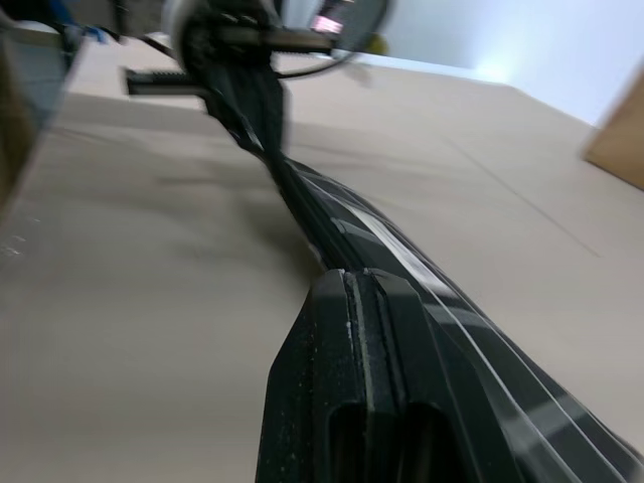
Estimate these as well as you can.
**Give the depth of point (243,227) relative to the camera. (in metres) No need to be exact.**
0.23 metres.

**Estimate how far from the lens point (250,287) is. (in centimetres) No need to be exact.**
Estimated at 20 centimetres.

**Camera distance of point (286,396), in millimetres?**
I'd estimate 60 millimetres.

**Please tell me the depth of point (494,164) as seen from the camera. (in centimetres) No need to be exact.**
Close to 42 centimetres.

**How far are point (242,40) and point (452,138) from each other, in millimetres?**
They're about 329 millimetres apart.

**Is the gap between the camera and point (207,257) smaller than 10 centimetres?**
no

